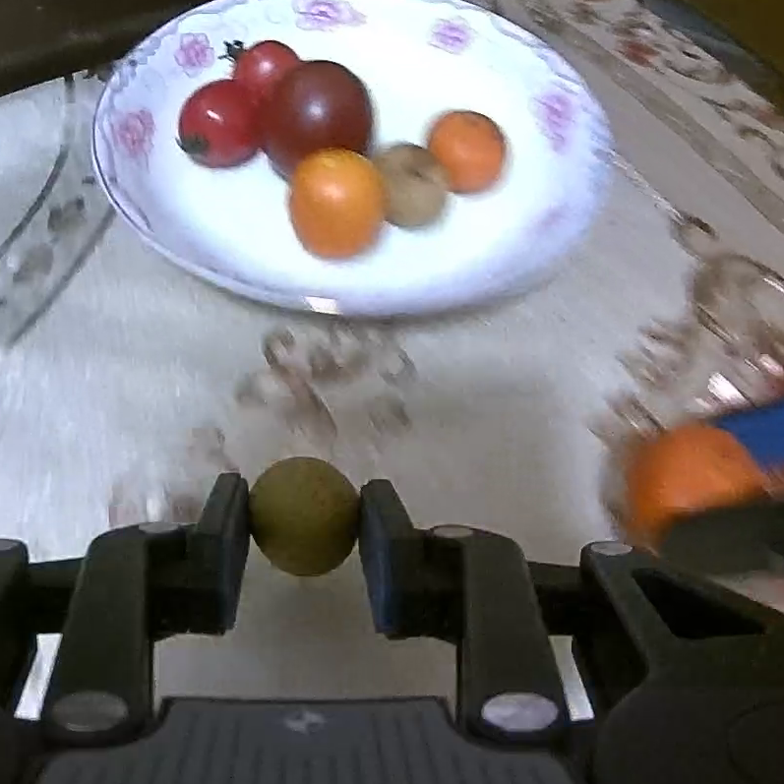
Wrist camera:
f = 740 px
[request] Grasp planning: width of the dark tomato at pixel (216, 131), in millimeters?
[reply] 28mm.
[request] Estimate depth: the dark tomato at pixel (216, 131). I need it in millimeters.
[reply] 247mm.
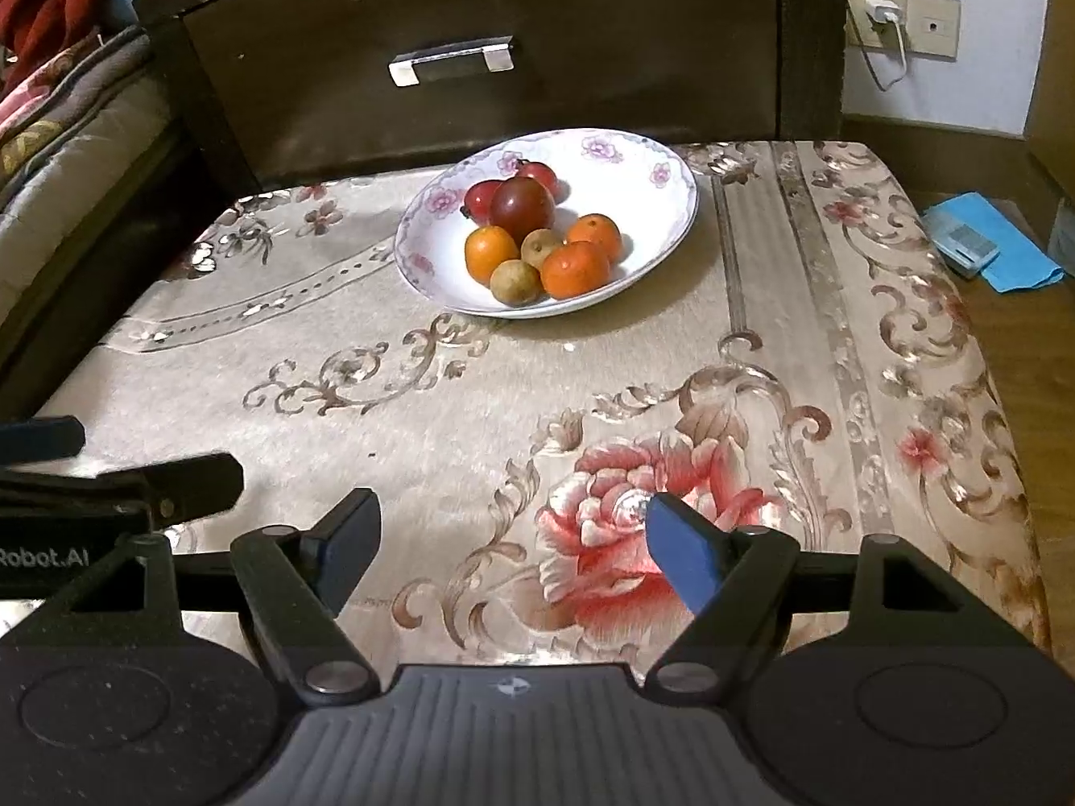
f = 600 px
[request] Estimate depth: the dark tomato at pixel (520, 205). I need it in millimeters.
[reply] 336mm.
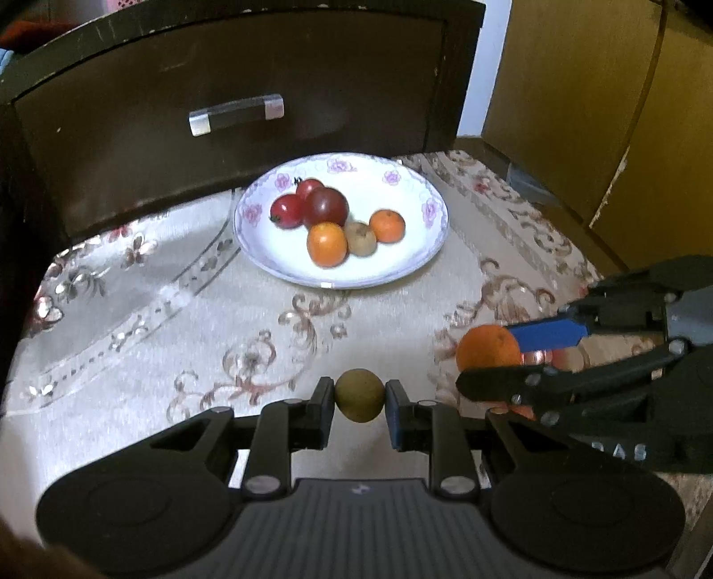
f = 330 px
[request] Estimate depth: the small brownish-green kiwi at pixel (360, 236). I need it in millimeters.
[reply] 256mm.
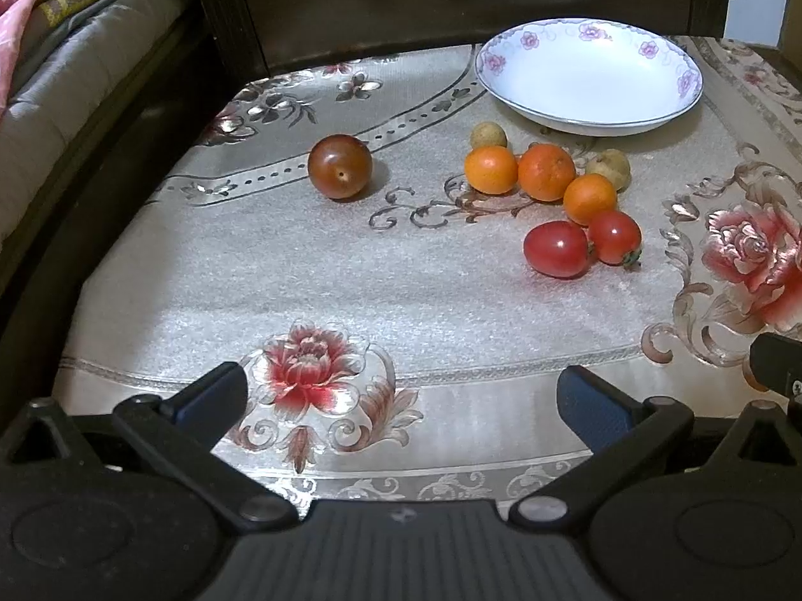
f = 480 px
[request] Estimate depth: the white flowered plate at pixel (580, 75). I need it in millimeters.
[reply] 362mm.
